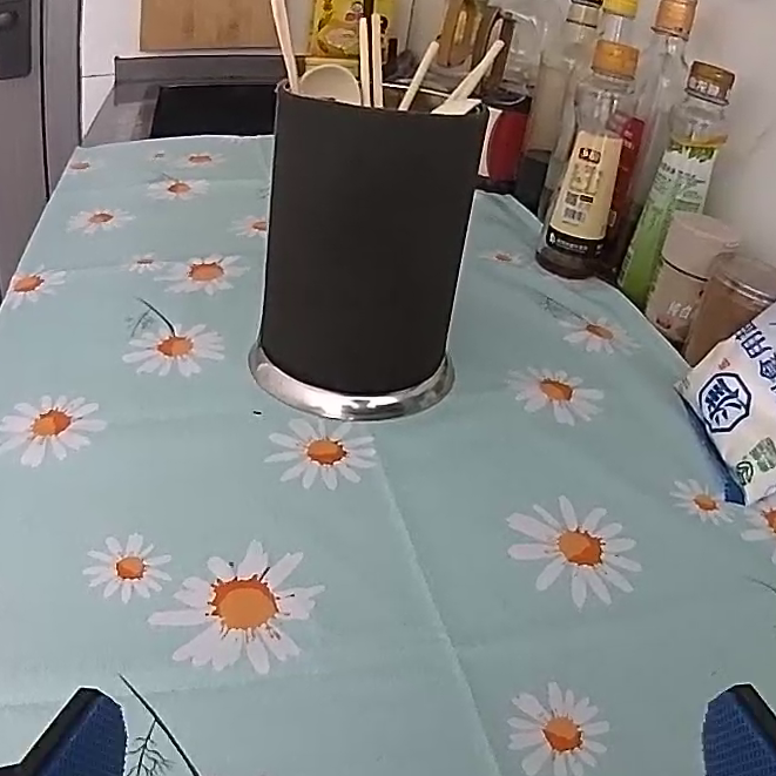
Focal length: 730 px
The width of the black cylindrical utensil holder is 99 millimeters.
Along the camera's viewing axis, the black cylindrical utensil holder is 313 millimeters out.
